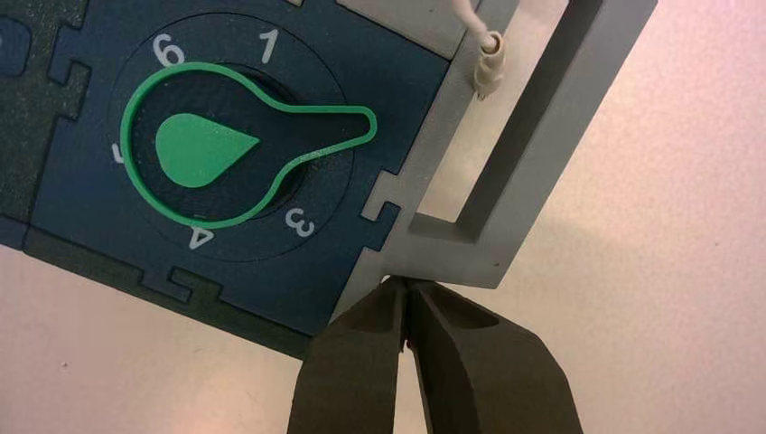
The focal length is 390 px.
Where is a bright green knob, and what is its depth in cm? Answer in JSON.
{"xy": [225, 146], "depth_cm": 10.9}
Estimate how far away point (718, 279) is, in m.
0.223
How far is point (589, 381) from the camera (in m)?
0.236
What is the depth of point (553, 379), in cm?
7.1
